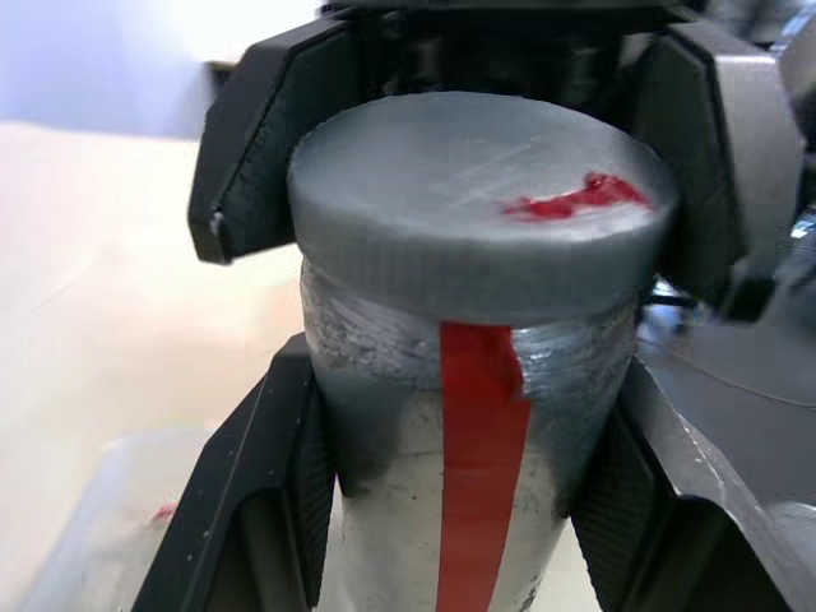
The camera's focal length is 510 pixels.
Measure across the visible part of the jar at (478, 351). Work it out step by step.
Actual size ~ 4.2 cm
Edge pixels: (310, 351), (631, 351)
Size in the image = 631 - 310 = 321 px
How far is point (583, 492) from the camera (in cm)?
7.7
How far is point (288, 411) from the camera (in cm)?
6.7
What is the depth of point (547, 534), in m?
0.08
